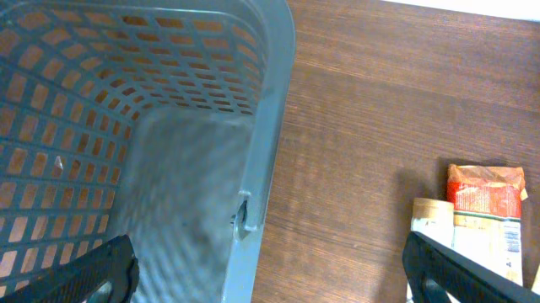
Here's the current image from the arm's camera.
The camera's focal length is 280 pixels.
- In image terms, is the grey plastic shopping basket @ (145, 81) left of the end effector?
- yep
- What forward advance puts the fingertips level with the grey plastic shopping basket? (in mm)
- 295 mm.
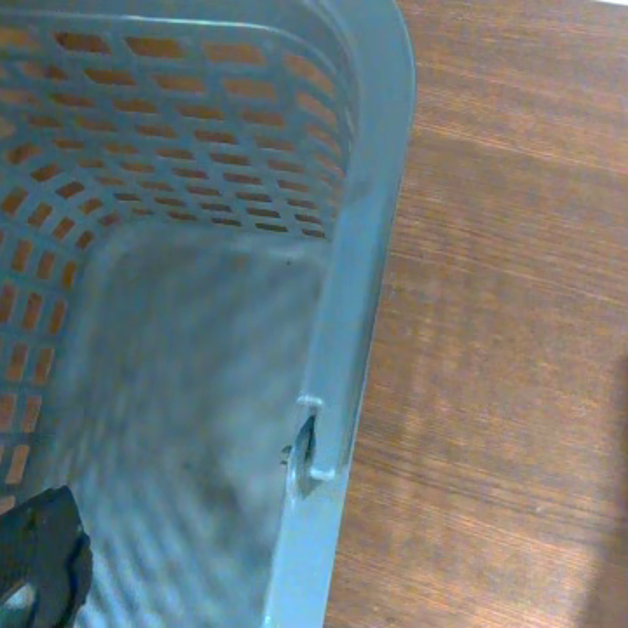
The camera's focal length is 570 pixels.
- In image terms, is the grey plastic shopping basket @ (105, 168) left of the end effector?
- yep
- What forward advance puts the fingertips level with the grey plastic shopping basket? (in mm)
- 291 mm.
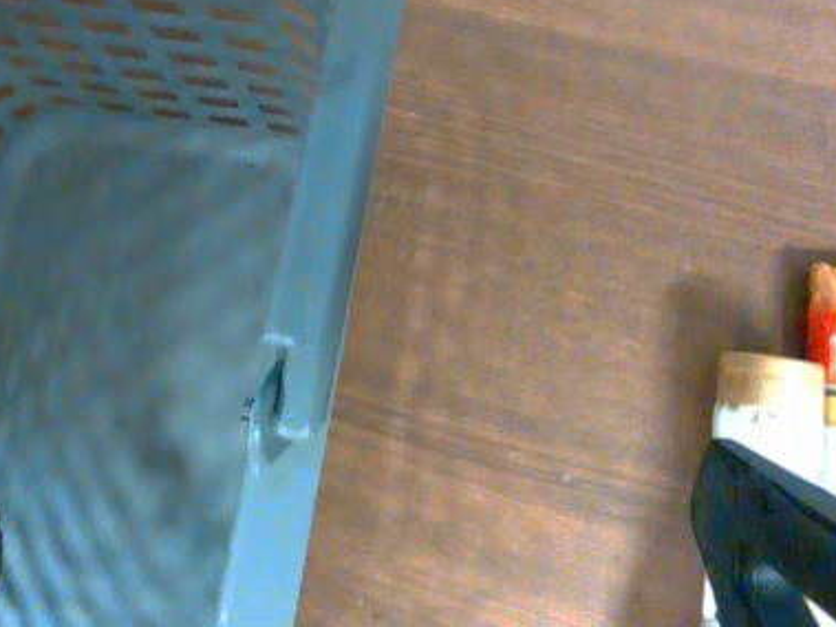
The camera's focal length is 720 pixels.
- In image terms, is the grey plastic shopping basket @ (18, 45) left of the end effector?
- yep
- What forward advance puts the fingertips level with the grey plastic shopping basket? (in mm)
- 291 mm.
